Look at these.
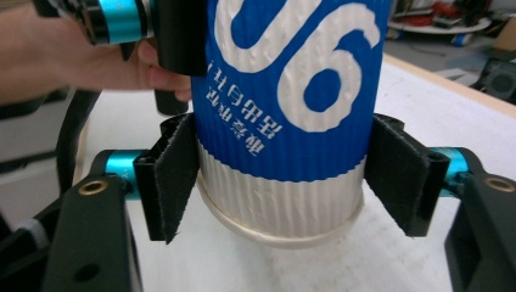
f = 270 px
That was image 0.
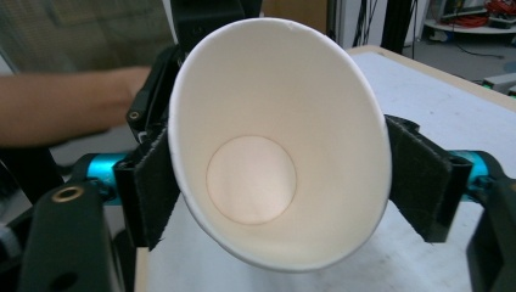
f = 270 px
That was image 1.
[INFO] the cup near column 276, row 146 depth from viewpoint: 14.8cm
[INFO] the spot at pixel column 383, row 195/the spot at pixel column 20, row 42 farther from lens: The spot at pixel column 20, row 42
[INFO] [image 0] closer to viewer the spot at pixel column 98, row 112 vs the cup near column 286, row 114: The cup near column 286, row 114
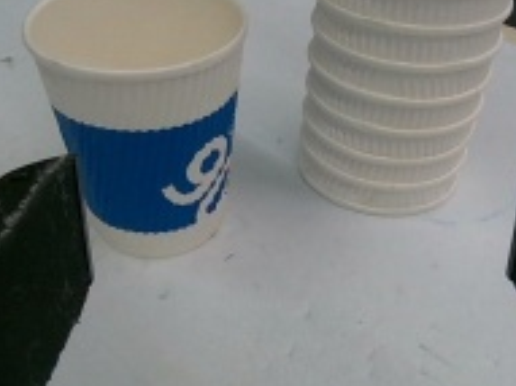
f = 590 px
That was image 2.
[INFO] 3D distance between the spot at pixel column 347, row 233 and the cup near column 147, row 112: 10.9cm
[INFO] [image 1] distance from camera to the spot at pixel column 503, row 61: 193.2cm
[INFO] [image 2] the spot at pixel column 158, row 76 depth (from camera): 18.4cm
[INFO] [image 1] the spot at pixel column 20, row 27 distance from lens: 152.5cm
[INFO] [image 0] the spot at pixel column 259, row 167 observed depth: 8.2cm
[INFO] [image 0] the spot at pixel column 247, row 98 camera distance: 7.4cm
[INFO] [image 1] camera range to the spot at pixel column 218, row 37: 9.3cm
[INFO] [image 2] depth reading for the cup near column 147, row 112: 19.3cm
